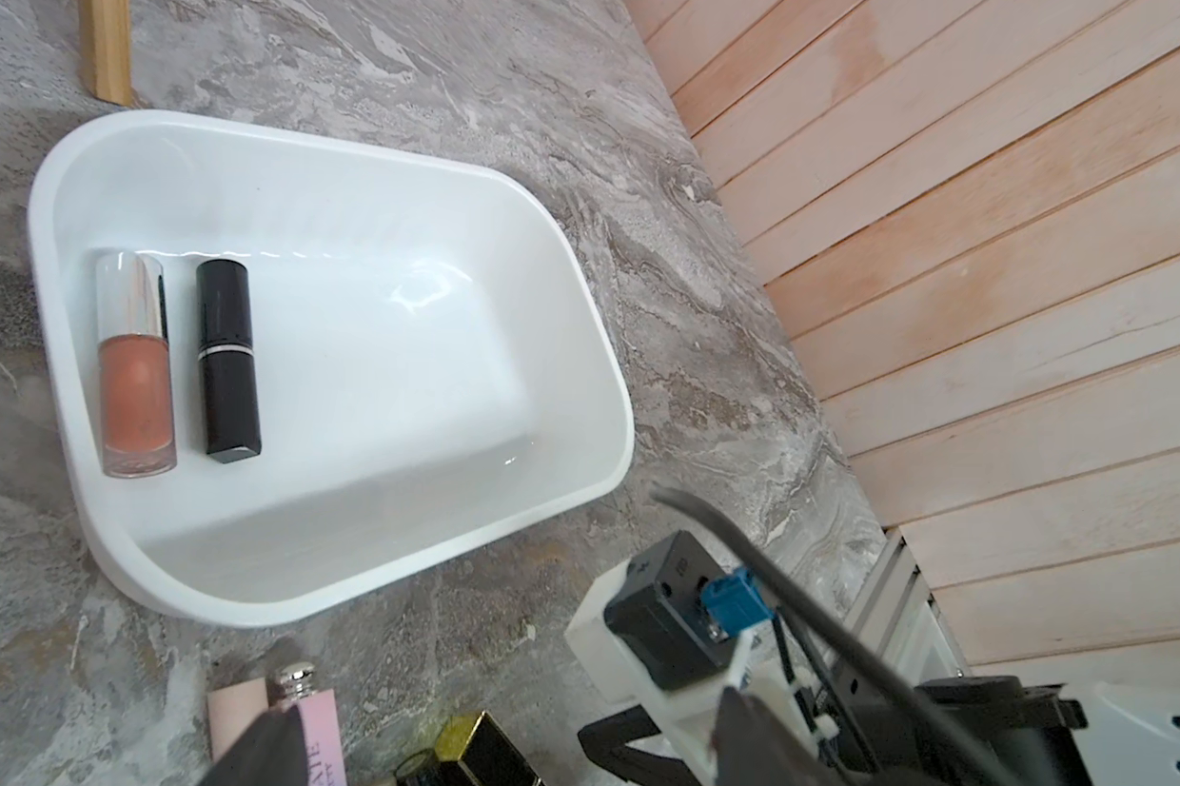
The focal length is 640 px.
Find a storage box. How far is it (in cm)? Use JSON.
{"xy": [402, 372], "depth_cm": 31.8}
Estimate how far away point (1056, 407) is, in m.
0.566
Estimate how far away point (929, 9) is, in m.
0.581
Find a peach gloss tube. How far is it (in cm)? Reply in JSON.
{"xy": [134, 372], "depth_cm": 21.6}
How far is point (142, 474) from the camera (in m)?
0.222
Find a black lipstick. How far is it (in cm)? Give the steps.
Pixel: (225, 364)
Edges: (218, 260), (235, 461)
Size in pixels = √((235 - 218)² + (461 - 260)²) = 202 px
Actual size ≈ 7.6 cm
Distance = focal length · actual size / size in pixels = 640 · 7.6 / 202 = 24.1 cm
